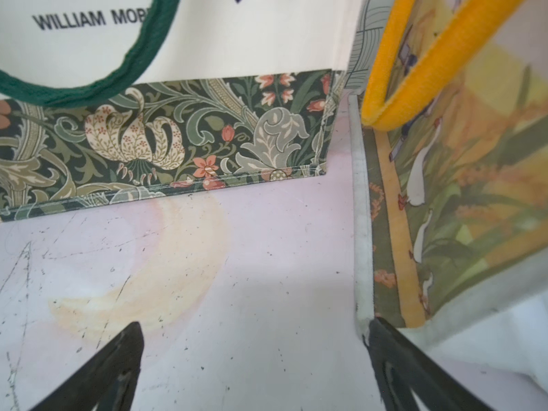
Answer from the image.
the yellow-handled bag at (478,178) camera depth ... 4.7in.
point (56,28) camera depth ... 5.1in.
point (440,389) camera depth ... 2.6in.
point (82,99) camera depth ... 5.0in.
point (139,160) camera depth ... 8.1in.
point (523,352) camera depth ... 4.6in.
